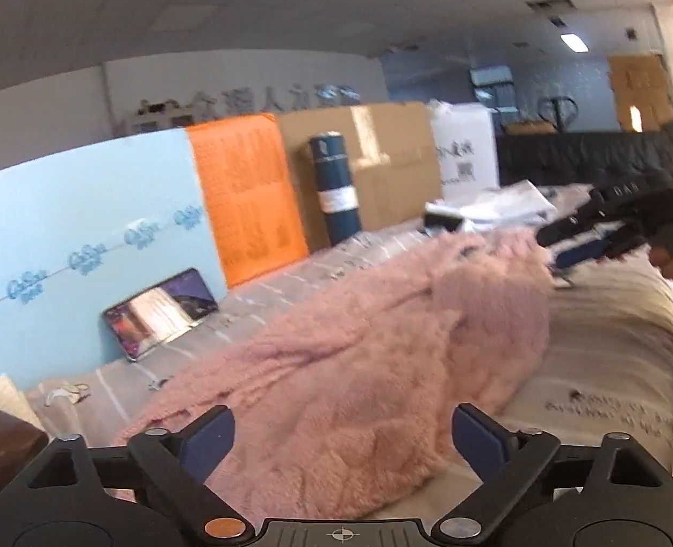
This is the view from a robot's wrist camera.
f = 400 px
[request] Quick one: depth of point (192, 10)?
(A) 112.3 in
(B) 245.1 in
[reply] A
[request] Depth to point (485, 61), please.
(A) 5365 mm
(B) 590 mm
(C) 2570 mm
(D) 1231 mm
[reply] A
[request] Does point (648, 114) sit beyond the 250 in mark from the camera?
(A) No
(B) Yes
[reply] A
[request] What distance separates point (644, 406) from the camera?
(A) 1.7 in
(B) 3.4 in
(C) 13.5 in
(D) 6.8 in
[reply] D
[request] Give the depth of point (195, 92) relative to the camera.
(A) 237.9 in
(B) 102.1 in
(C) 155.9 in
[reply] C
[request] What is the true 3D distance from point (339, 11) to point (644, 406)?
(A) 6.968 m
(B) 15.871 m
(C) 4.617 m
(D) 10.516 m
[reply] C
